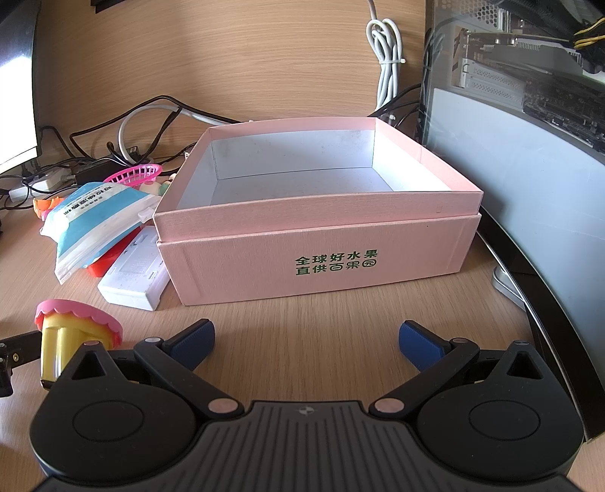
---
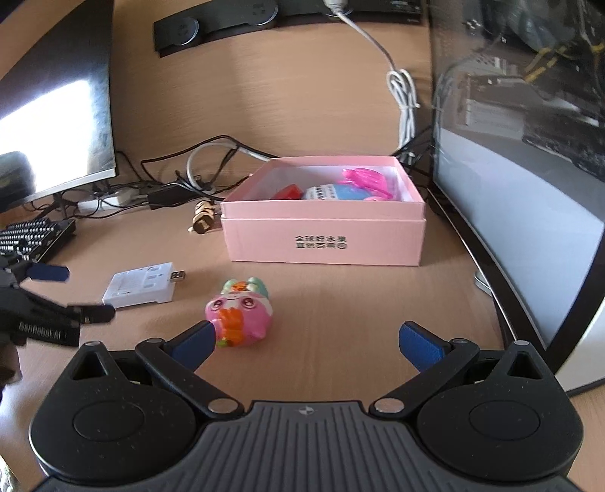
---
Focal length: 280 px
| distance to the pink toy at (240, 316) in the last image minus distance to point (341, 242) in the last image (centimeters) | -8.5 |
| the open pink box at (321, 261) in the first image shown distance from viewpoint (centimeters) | 15.7 |
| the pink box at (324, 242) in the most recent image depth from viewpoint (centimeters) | 27.3 |
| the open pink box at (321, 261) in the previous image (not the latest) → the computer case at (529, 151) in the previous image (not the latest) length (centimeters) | 16.4 |
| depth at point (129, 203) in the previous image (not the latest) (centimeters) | 16.8 |
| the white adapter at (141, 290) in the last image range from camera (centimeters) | 24.3 |
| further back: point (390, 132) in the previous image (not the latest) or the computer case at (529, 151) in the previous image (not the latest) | point (390, 132) in the previous image (not the latest) |
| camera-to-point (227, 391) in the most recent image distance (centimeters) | 17.0 |
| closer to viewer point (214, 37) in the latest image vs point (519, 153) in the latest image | point (519, 153) in the latest image |
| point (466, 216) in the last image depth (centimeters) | 27.8 |
